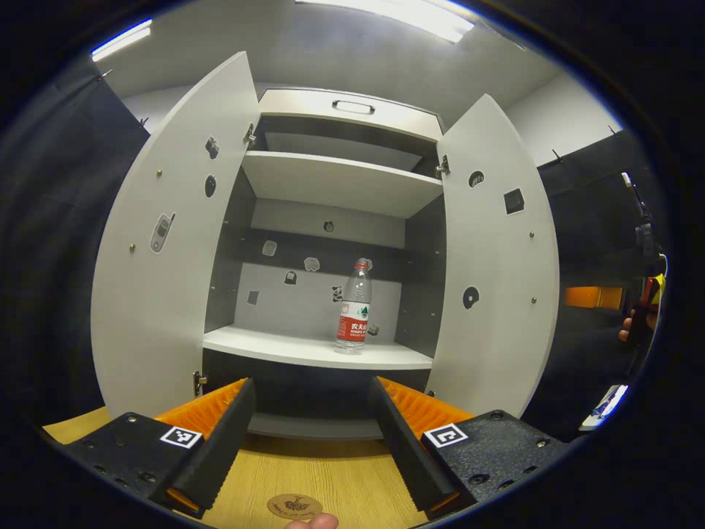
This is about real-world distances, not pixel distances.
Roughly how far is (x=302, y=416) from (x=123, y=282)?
0.53 m

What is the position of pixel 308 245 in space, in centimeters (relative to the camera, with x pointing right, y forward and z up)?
(-12.8, 68.4, 6.3)

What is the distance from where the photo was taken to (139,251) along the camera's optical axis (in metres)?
0.17

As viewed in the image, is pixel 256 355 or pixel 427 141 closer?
pixel 256 355

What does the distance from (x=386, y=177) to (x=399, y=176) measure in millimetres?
31

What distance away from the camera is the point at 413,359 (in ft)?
1.49

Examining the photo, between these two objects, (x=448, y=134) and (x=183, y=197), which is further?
(x=448, y=134)

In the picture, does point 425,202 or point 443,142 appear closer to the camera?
point 443,142

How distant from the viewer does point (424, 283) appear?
58.1 centimetres

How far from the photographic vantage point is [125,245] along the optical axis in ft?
0.46

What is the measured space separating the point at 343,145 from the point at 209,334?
2.139 ft

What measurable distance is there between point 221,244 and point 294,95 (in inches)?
19.52

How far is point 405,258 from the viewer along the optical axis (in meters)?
0.72

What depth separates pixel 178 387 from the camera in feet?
0.77

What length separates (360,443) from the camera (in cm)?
46.7

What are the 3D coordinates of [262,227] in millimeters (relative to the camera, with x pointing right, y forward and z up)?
(-267, 659, 129)

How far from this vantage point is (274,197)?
2.151ft

